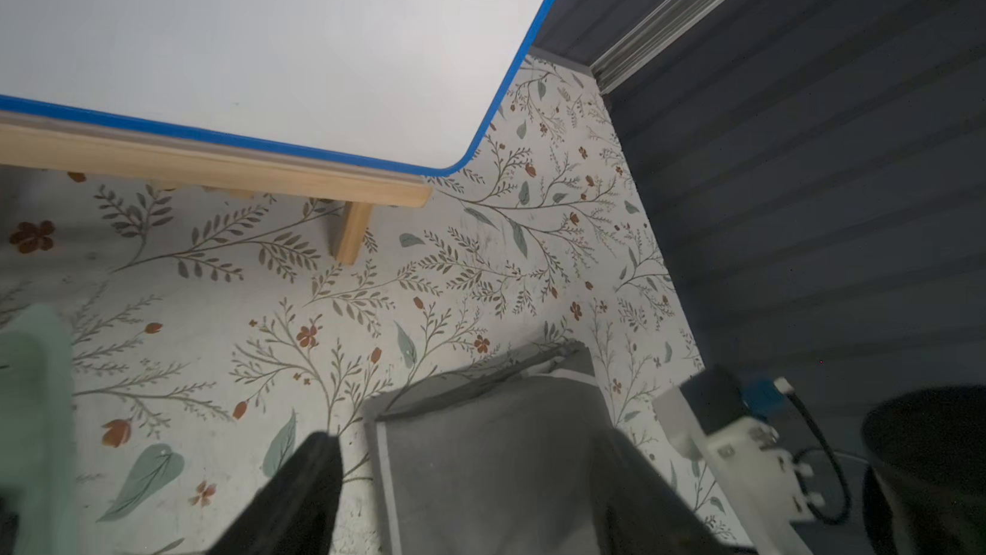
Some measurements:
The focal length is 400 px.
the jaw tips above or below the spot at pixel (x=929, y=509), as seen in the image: above
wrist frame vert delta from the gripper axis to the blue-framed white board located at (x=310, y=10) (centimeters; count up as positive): 8.6
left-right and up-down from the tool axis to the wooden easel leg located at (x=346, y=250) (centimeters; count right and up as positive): -7.7, -5.3
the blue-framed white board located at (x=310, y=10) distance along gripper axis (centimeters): 12.3
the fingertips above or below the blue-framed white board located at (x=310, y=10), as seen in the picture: below
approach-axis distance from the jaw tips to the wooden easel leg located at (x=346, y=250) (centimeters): 17.5
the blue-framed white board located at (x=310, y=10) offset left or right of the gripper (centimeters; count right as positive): -6.2
